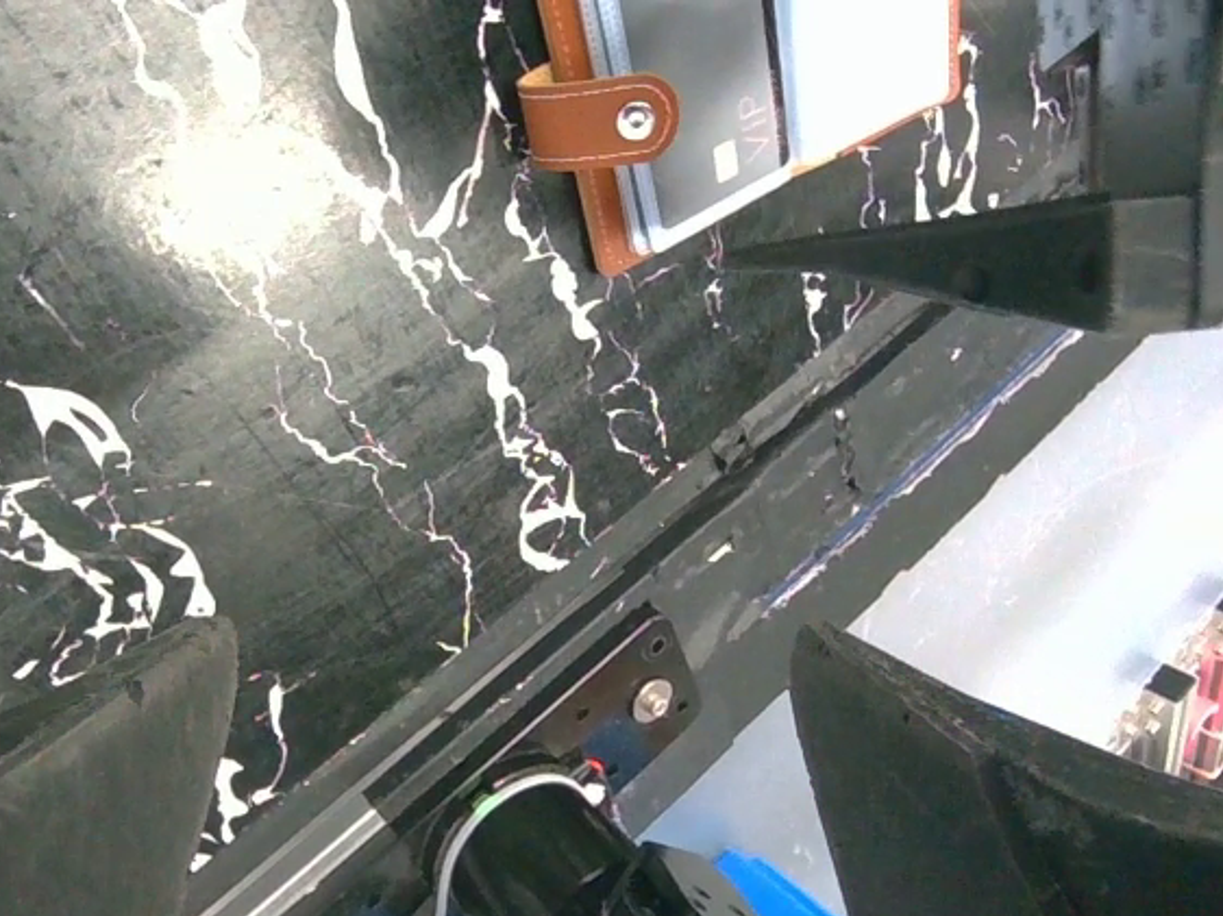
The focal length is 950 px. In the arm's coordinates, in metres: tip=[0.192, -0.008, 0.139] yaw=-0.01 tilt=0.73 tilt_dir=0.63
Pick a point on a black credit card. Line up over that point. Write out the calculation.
Black credit card: pixel (697, 42)
Going straight down, the gripper lands at: (231, 422)
Error right in the image ≈ 0.139 m
Error up in the image ≈ 0.087 m
Image right, in the arm's axes = (cos(yaw), sin(yaw)) = (cos(-0.01), sin(-0.01)) = (1.000, -0.010)
Image up, in the arm's axes = (-sin(yaw), cos(yaw)) = (0.010, 1.000)
Move = error right × image right + error up × image up = 0.139 × (1.000, -0.010) + 0.087 × (0.010, 1.000) = (0.140, 0.086) m
Goal = tip + move = (0.192, -0.008) + (0.140, 0.086) = (0.332, 0.078) m
Length of the move = √(0.140² + 0.086²) = 0.164 m
Lined up before moving (within 0.02 m)? 0.164 ≥ 0.02, so no
